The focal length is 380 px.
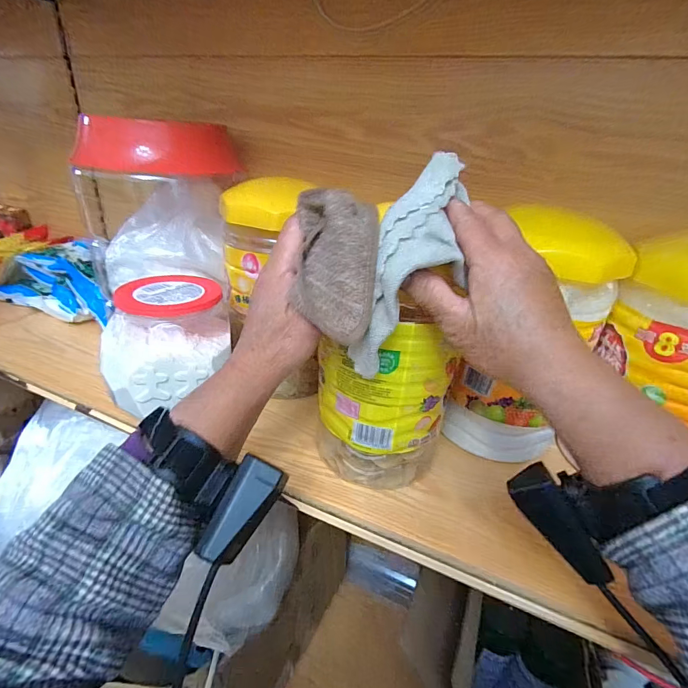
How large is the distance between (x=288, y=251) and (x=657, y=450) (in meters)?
0.256

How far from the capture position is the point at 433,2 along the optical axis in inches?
15.66

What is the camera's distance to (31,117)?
0.721 metres

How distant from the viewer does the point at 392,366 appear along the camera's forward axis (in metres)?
0.313

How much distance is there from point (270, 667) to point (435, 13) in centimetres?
86.6

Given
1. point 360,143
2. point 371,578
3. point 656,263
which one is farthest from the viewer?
point 371,578

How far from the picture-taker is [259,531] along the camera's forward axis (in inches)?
16.99

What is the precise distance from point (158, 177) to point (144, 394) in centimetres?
26.5

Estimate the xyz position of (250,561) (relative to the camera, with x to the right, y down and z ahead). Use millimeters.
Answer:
(-101, 236, 418)

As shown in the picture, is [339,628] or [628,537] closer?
[628,537]

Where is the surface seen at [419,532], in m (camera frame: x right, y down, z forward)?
(0.067, 0.169, 0.349)

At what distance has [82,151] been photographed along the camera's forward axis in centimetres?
42.6

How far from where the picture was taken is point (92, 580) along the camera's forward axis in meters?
0.207

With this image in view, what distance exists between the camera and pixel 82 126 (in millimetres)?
420

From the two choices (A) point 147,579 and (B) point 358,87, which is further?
(B) point 358,87

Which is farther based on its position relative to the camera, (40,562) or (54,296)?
(54,296)

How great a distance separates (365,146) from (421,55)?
0.351 ft

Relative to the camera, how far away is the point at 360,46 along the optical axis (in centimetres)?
44.5

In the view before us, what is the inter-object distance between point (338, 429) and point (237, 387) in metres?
0.130

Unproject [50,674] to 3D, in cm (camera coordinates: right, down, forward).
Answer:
(-14.4, 16.2, 18.8)

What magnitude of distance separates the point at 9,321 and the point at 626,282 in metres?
0.873

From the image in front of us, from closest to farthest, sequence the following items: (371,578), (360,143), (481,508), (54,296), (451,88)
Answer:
(481,508) → (451,88) → (360,143) → (54,296) → (371,578)

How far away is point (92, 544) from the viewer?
8.32 inches
